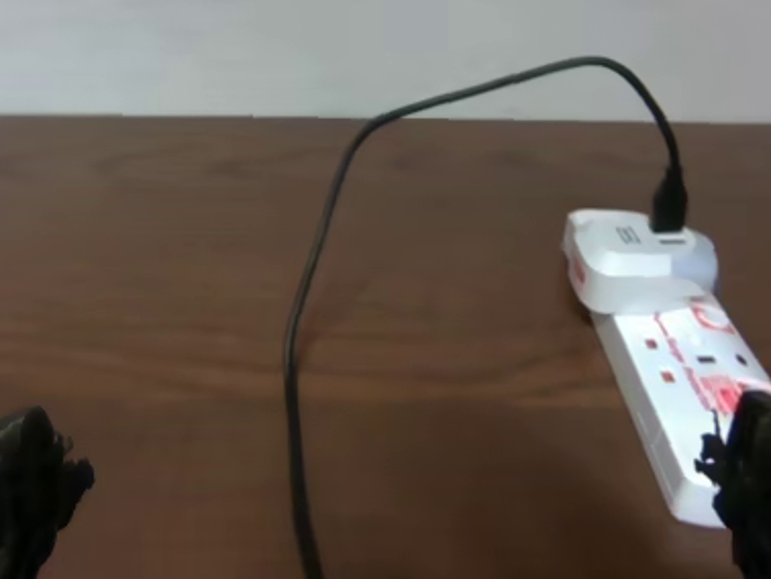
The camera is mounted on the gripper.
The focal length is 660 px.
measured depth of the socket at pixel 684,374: 11.7 in
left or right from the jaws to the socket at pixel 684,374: right
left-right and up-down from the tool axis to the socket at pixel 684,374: right by 5.4 in, down by 4.5 in
